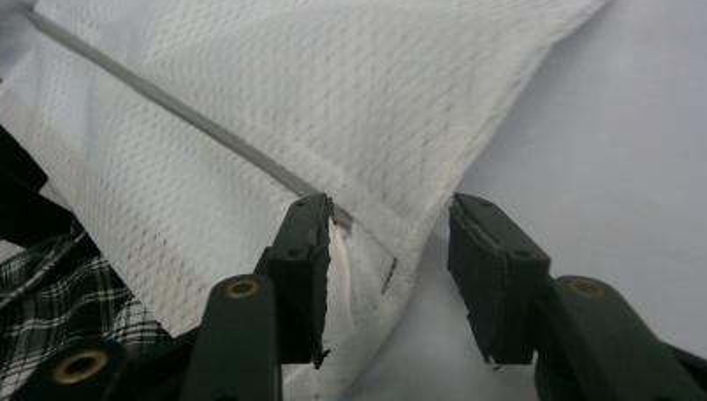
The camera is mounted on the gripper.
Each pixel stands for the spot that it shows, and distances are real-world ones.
Report the point-to-point distance between the spot at (x=285, y=285) and the spot at (x=422, y=71). Use a full sentence. The spot at (x=422, y=71) lies at a distance from the spot at (x=285, y=285) of about 0.085 m.
How far would I have to move to get from the spot at (x=688, y=333) to the spot at (x=94, y=204) in a straight line? Use a full sentence. From the spot at (x=688, y=333) to the spot at (x=94, y=204) it is 0.264 m.
what is the distance from camera to the spot at (x=649, y=116) minus the distance to the spot at (x=285, y=285)
Use a full sentence. In this image, the spot at (x=649, y=116) is behind the spot at (x=285, y=285) by roughly 0.052 m.
How far from the camera would you say the spot at (x=422, y=71) is? Use a full sentence. In camera coordinates, the spot at (x=422, y=71) has a depth of 0.124 m.
Work out how far the spot at (x=597, y=178) is from the spot at (x=649, y=116). Use a full sentence. From the spot at (x=597, y=178) to the spot at (x=649, y=116) it is 0.027 m.
Determine the additional camera distance of the spot at (x=597, y=178) over the spot at (x=688, y=333). Use a full sentence. Depth-wise, the spot at (x=597, y=178) exceeds the spot at (x=688, y=333) by 0.020 m.
Depth estimate for the spot at (x=331, y=167), please. Use a full sentence. The camera sees the spot at (x=331, y=167) at a depth of 0.143 m.
